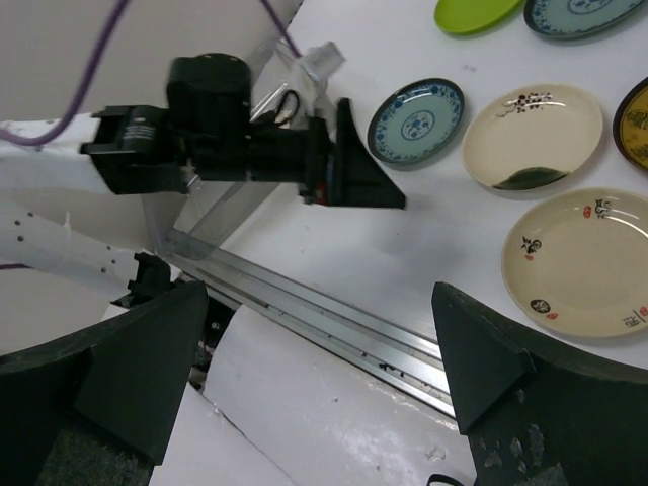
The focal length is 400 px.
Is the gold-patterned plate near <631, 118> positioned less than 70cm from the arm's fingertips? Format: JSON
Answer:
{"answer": true}
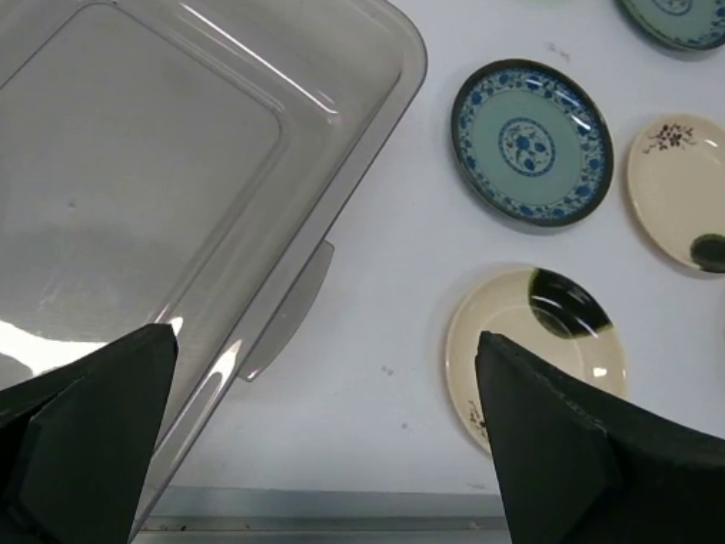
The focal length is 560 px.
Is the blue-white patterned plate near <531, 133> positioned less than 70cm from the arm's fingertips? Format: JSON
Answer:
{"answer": true}
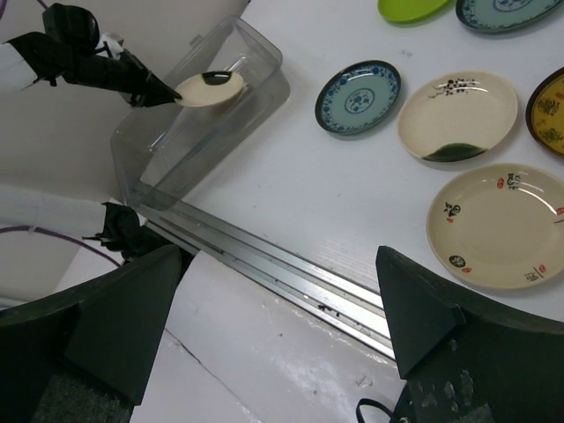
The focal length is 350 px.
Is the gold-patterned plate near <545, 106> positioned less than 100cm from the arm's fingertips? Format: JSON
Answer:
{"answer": true}
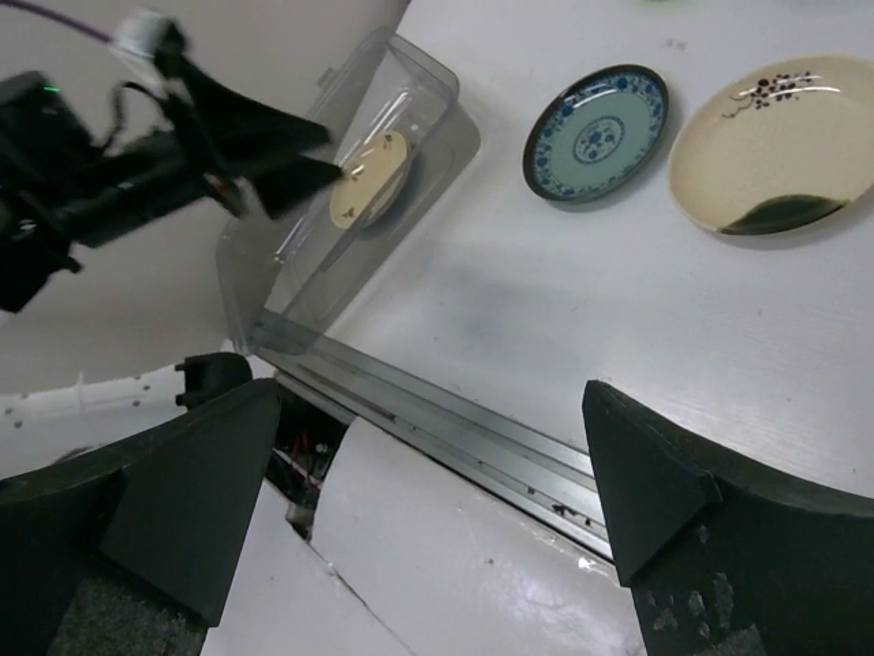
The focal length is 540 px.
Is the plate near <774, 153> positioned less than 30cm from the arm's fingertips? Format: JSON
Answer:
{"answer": false}
